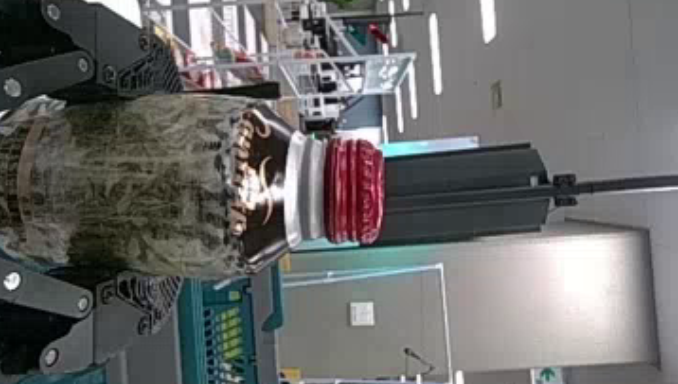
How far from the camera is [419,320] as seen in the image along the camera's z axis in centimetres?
225.7

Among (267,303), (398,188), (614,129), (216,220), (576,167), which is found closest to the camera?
(216,220)

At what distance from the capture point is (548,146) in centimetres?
321.3

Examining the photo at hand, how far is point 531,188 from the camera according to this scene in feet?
4.777

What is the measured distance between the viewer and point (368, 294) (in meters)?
2.267

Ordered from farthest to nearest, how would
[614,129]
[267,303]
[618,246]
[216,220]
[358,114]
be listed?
[358,114] → [614,129] → [618,246] → [267,303] → [216,220]

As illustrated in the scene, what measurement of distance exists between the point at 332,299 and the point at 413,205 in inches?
40.01

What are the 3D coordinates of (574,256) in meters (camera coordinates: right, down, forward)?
(1.257, 0.343, 2.210)

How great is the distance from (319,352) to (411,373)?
1.695ft

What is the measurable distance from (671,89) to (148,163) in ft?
8.543

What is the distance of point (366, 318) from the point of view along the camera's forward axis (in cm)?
226.6

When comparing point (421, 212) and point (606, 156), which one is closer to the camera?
point (421, 212)

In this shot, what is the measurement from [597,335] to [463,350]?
28.03 inches

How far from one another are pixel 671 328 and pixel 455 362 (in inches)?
42.30

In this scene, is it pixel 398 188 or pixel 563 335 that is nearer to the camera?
pixel 398 188

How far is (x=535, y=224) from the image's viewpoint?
158.2 cm

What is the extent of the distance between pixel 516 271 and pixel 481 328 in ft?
1.173

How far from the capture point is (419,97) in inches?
252.34

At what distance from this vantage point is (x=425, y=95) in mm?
6186

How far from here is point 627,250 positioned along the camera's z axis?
2205 millimetres

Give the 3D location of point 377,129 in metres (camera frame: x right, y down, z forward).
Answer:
(0.707, -1.147, 7.517)

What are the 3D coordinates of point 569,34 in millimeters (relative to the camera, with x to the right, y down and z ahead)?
(1623, -1111, 2886)

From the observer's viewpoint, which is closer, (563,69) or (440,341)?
(440,341)
